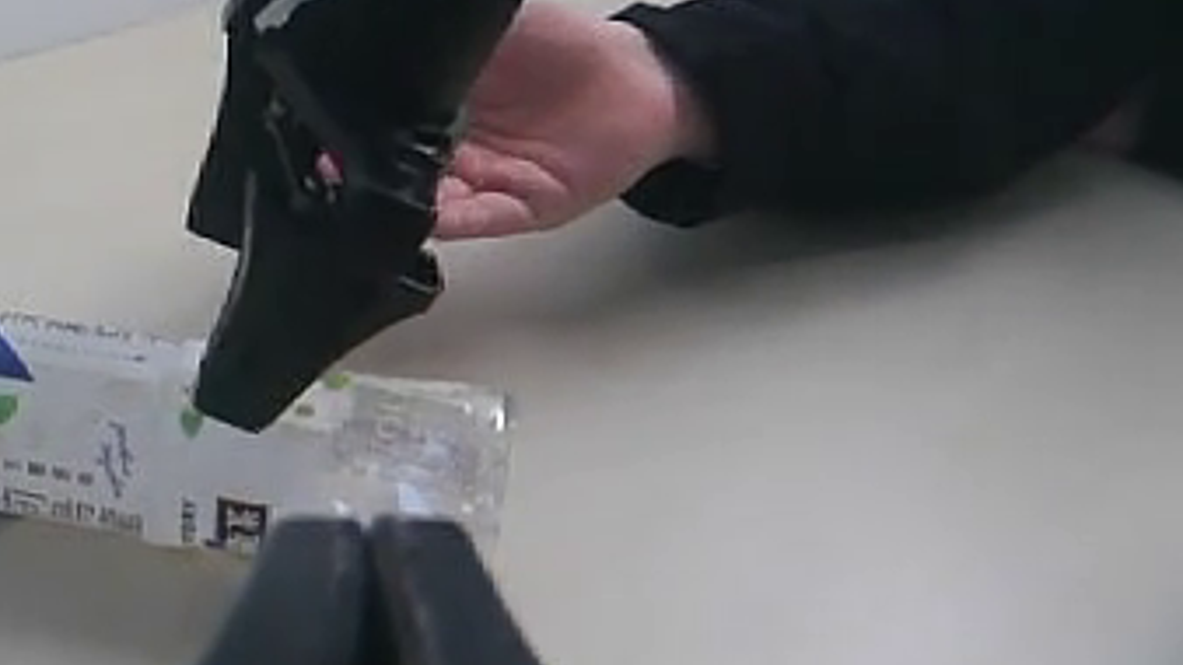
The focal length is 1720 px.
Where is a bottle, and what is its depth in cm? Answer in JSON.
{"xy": [64, 421], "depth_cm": 50.3}
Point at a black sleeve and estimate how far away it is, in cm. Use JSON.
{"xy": [957, 19], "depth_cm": 72.6}
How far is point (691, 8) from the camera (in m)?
0.68
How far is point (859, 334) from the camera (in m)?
0.67
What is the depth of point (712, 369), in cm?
64.0
